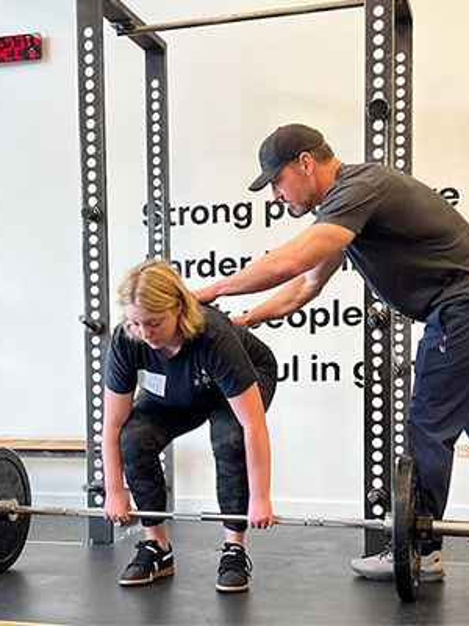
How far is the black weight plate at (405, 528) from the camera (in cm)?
189.7
